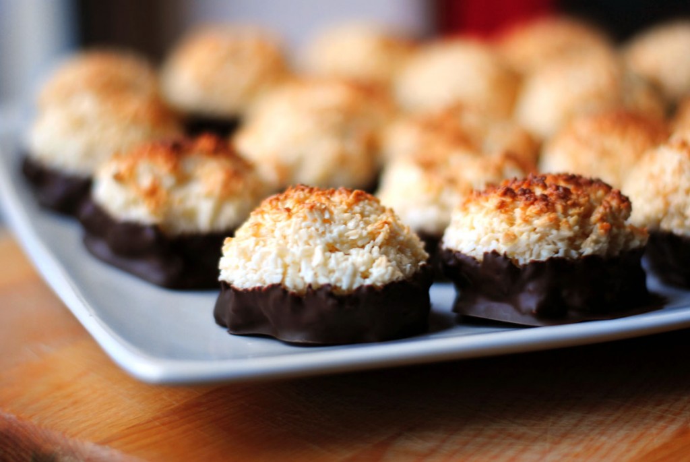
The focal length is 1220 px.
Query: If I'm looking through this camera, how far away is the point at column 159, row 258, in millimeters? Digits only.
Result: 343
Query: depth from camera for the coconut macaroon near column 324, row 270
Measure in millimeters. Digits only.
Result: 280
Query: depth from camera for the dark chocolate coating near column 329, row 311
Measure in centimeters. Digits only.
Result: 27.8
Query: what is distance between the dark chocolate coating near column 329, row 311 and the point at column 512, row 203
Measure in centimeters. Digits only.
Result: 5.3
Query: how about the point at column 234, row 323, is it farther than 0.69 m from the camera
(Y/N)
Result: N
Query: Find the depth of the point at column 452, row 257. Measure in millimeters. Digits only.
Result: 300
